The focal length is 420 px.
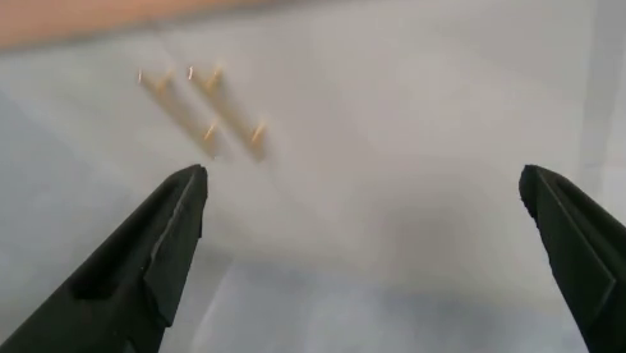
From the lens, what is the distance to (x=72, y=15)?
51.2cm

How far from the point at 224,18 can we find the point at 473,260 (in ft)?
1.542

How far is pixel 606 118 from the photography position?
0.332 meters

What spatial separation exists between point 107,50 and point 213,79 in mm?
150

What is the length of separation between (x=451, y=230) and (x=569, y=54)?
30.9 centimetres

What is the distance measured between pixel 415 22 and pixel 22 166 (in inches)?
29.65

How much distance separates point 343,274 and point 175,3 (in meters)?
0.633

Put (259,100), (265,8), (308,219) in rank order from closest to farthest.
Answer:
1. (265,8)
2. (259,100)
3. (308,219)

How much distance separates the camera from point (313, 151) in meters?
0.534

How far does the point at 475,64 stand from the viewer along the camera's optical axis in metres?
0.339

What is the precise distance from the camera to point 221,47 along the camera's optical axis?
0.440 metres

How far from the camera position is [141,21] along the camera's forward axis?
0.448 m

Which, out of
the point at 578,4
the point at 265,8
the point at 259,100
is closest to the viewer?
the point at 578,4

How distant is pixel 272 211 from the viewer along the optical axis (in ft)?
2.417

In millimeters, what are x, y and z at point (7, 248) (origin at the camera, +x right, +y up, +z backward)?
(-537, -128, -758)

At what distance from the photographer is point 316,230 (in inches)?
28.90

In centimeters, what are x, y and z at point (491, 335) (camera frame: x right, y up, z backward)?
(36.3, -32.5, -82.5)

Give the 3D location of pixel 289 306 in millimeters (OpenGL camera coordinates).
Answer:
(-60, -332, -1065)

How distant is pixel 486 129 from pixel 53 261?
0.818 meters

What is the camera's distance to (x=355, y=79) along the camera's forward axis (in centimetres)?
40.5

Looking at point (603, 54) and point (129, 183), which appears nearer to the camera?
point (603, 54)

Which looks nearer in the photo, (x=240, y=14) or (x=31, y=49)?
(x=240, y=14)
